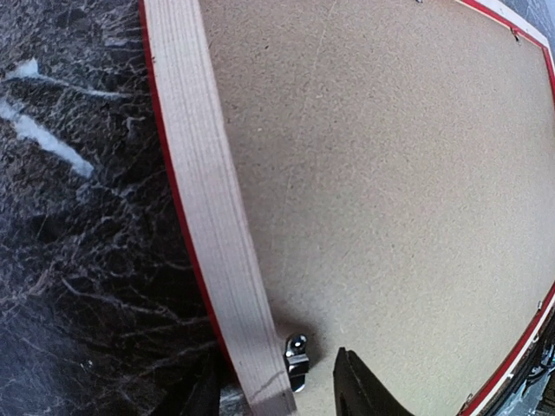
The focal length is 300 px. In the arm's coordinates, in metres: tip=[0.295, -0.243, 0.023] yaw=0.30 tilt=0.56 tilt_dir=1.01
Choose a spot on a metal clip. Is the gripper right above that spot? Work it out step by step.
Metal clip: at (297, 363)
Going straight down, the gripper lands at: (277, 366)
Error right in the picture ~ 0.011 m
Error up in the picture ~ -0.005 m
Picture right, in the arm's axes = (cos(yaw), sin(yaw)) = (cos(0.30), sin(0.30)) = (0.955, 0.296)
Picture up, in the arm's axes = (-sin(yaw), cos(yaw)) = (-0.296, 0.955)
Move = error right * picture right + error up * picture up = 0.011 * (0.955, 0.296) + (-0.005) * (-0.296, 0.955) = (0.012, -0.002) m
Target = tip + move = (0.295, -0.243) + (0.012, -0.002) = (0.307, -0.245) m
Length of the move = sqrt(0.012**2 + (-0.002)**2) = 0.012 m
Lined up (within 0.02 m)? 0.012 < 0.02, so yes
